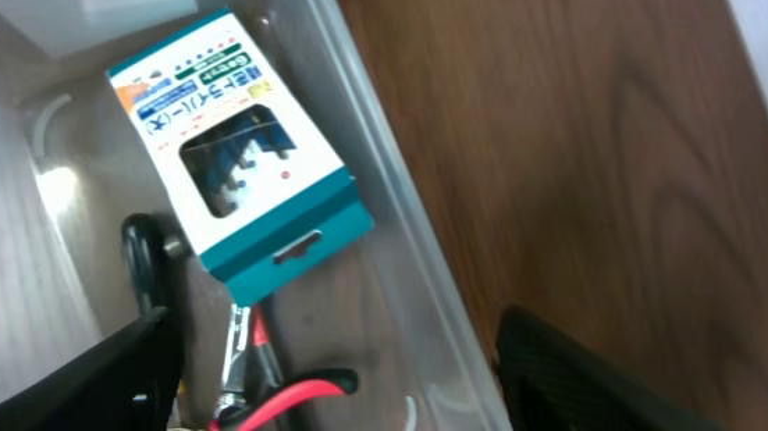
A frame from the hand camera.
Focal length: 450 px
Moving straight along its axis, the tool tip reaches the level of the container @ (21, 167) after 16.0 centimeters.
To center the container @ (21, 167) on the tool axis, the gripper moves 17.6 centimeters left and 2.8 centimeters down.
